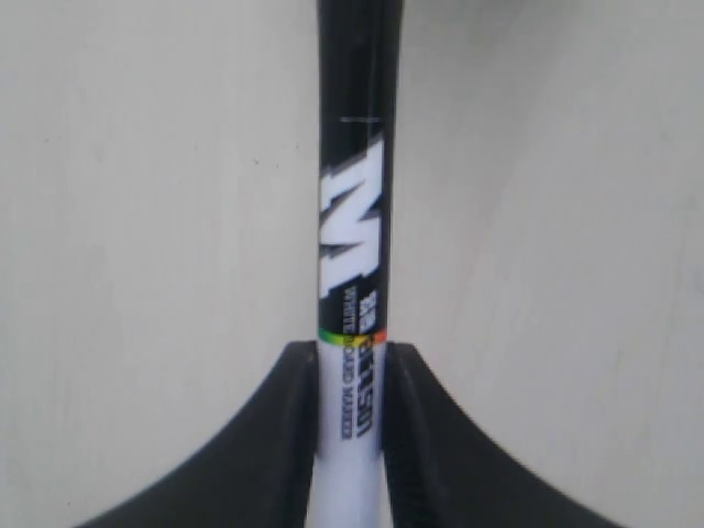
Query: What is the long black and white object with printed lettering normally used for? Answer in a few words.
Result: Writing on whiteboards
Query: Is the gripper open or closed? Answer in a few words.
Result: Closed on an object
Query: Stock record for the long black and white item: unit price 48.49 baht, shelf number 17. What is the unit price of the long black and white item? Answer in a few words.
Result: 48.49 baht
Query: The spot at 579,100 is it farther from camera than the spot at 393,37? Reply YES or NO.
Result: YES
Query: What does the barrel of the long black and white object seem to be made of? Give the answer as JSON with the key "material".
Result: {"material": "plastic"}
